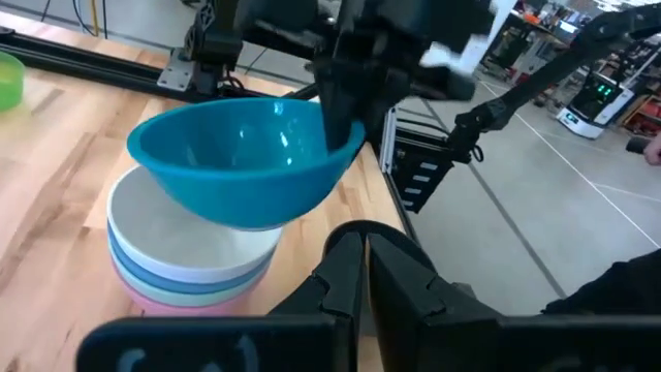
1. Where should a robot be, right or left of the white bowl at column 176, row 233, to push it away from the side edge of the picture it's nearest?
left
2. Suppose a robot drags the white bowl at column 176, row 233 a little to the right. Relative to the image, is that toward the centre or away from the centre?
toward the centre
